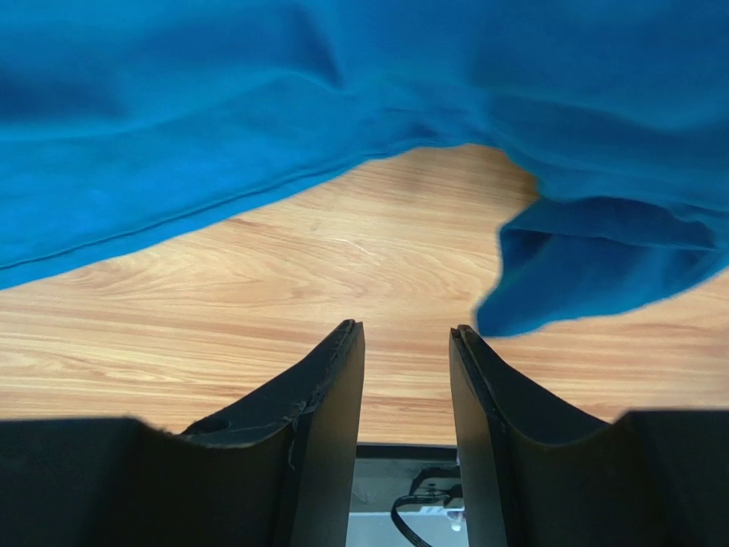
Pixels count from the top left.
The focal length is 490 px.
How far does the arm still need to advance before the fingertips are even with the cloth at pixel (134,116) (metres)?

approximately 0.049 m

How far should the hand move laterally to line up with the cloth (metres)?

left by 0.083 m

